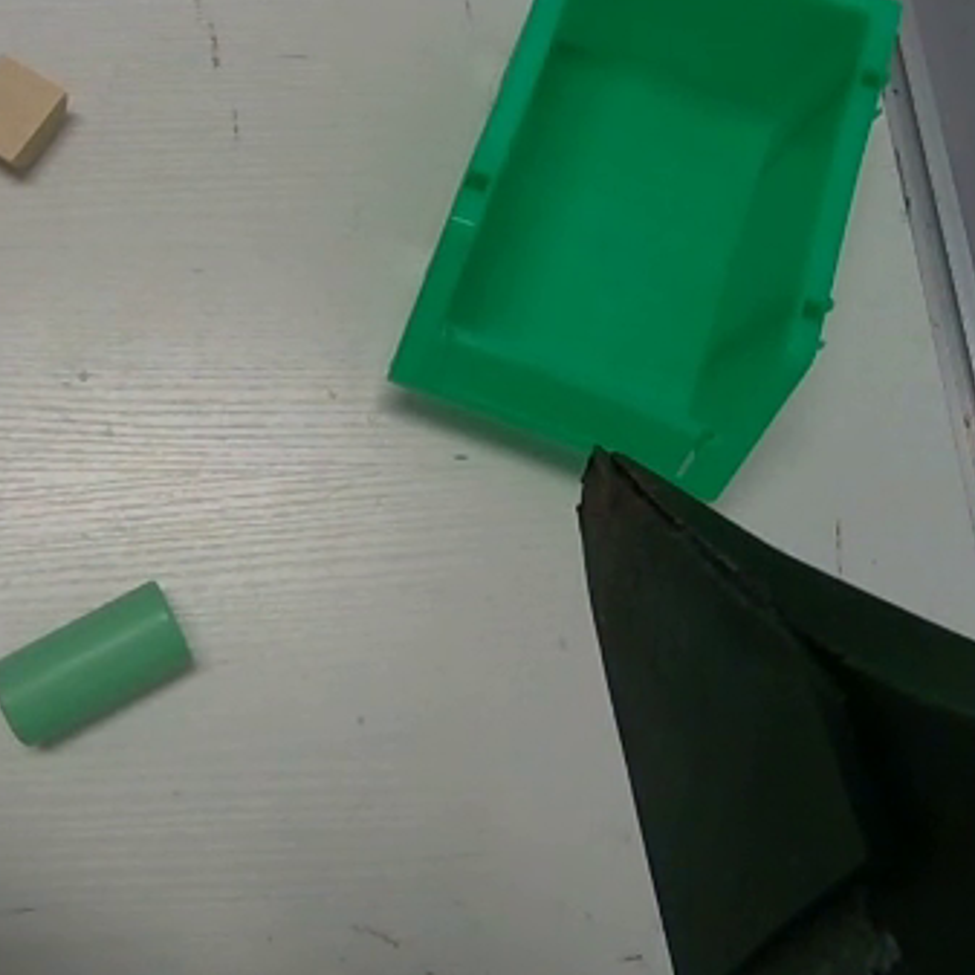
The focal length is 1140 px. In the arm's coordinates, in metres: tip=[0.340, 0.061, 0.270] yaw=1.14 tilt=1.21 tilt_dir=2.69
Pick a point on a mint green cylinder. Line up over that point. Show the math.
Mint green cylinder: at (122, 652)
Spot straight below the gripper: (269, 637)
Offset right in the image: about -0.047 m
Offset up in the image: about -0.007 m
Image right, in the arm's axes = (cos(yaw), sin(yaw)) = (cos(1.14), sin(1.14)) = (0.418, 0.909)
Image up, in the arm's axes = (-sin(yaw), cos(yaw)) = (-0.909, 0.418)
Move = offset right * image right + offset up * image up = -0.047 * (0.418, 0.909) + (-0.007) * (-0.909, 0.418) = (-0.013, -0.046) m
Target = tip + move = (0.340, 0.061) + (-0.013, -0.046) = (0.327, 0.015) m
Length of the move = sqrt((-0.013)^2 + (-0.046)^2) = 0.048 m
Already lined up (within 0.02 m)? 0.048 >= 0.02, so no
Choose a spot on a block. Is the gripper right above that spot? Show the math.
Block: at (13, 111)
Spot straight below the gripper: (269, 637)
Offset right in the image: about -0.100 m
Offset up in the image: about 0.187 m
Image right, in the arm's axes = (cos(yaw), sin(yaw)) = (cos(1.14), sin(1.14)) = (0.418, 0.909)
Image up, in the arm's axes = (-sin(yaw), cos(yaw)) = (-0.909, 0.418)
Move = offset right * image right + offset up * image up = -0.100 * (0.418, 0.909) + 0.187 * (-0.909, 0.418) = (-0.212, -0.013) m
Target = tip + move = (0.340, 0.061) + (-0.212, -0.013) = (0.128, 0.048) m
Length of the move = sqrt((-0.212)^2 + (-0.013)^2) = 0.212 m
Lined up (within 0.02 m)? 0.212 >= 0.02, so no
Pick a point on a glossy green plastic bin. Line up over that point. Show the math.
Glossy green plastic bin: at (629, 276)
Spot straight below the gripper: (269, 637)
Offset right in the image: about 0.134 m
Offset up in the image: about 0.137 m
Image right, in the arm's axes = (cos(yaw), sin(yaw)) = (cos(1.14), sin(1.14)) = (0.418, 0.909)
Image up, in the arm's axes = (-sin(yaw), cos(yaw)) = (-0.909, 0.418)
Move = offset right * image right + offset up * image up = 0.134 * (0.418, 0.909) + 0.137 * (-0.909, 0.418) = (-0.069, 0.179) m
Target = tip + move = (0.340, 0.061) + (-0.069, 0.179) = (0.271, 0.240) m
Length of the move = sqrt((-0.069)^2 + 0.179^2) = 0.192 m
Already lined up (within 0.02 m)? 0.192 >= 0.02, so no
